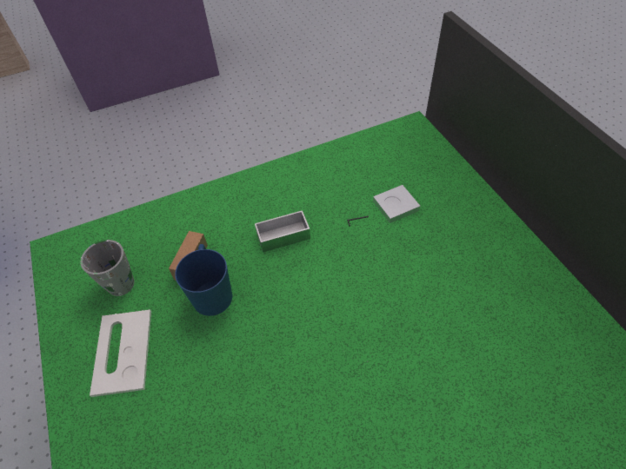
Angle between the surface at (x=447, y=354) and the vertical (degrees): 90 degrees
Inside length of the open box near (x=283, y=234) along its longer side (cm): 9.9 cm
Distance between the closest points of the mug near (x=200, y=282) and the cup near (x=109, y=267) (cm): 10.9 cm
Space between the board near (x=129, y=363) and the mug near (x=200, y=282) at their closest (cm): 7.9 cm
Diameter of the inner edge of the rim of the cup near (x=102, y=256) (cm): 7.1 cm
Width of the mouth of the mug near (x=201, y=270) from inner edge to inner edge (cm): 9.0 cm
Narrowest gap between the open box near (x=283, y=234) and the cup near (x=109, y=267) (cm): 25.8 cm
